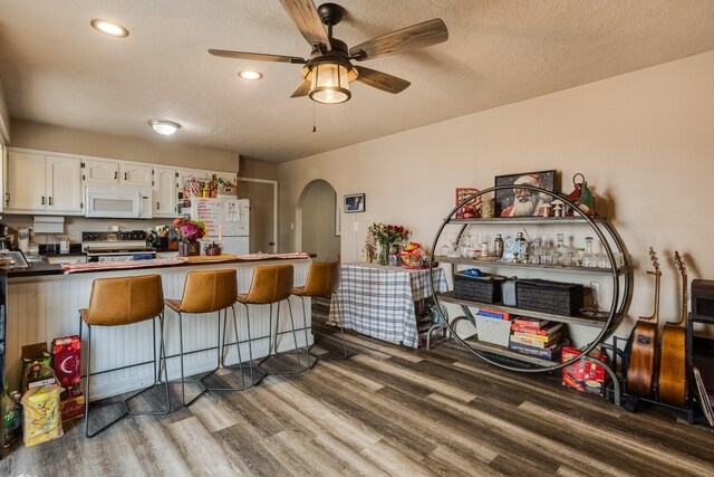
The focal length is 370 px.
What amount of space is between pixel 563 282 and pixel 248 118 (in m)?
3.54

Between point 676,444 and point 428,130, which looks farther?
point 428,130

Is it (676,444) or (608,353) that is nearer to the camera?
(676,444)

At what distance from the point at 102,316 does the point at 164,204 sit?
3.42 metres

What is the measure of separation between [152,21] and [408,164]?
9.73 feet

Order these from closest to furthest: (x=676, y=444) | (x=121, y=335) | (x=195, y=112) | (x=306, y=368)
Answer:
(x=676, y=444) < (x=121, y=335) < (x=306, y=368) < (x=195, y=112)

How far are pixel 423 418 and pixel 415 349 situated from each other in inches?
52.9

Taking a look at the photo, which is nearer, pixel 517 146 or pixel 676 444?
pixel 676 444

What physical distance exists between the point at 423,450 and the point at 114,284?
2008mm

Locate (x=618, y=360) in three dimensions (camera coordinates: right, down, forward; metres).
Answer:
(2.09, 0.97, 2.97)

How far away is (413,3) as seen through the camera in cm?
202

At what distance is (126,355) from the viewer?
8.81 ft

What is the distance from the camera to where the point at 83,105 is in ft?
12.0

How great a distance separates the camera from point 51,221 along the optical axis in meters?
4.50

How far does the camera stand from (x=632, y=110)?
2865mm

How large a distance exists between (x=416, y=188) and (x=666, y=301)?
2.52 meters

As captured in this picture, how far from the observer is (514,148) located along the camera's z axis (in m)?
3.55

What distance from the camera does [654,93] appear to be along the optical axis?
277cm

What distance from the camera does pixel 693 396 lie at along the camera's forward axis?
2.34m

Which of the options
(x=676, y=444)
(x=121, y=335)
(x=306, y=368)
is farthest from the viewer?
(x=306, y=368)

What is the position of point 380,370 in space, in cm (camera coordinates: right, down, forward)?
(20, 112, 317)

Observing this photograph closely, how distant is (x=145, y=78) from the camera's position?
9.87ft

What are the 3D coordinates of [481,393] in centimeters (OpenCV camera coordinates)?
(91, 114, 272)
